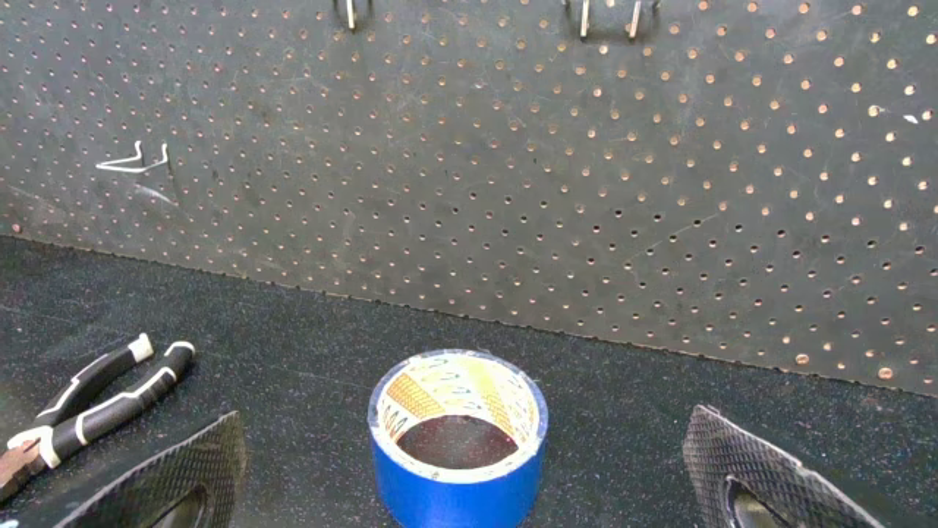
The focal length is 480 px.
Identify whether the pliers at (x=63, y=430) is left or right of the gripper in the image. Left, as far as I can tell.
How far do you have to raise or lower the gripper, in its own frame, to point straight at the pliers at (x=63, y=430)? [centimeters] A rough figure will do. You'd move 14 cm down.
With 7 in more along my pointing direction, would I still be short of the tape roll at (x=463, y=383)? No.
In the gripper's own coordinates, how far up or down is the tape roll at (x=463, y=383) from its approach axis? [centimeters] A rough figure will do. It's 12 cm down in the gripper's frame.
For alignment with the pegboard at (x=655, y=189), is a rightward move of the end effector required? Yes.
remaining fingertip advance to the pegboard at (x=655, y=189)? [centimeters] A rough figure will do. 23 cm or so.
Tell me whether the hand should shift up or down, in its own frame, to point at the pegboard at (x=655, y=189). You'd move down.
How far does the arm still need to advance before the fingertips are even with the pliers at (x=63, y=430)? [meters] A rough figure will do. Around 0.12 m forward.
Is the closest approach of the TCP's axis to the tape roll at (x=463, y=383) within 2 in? No.
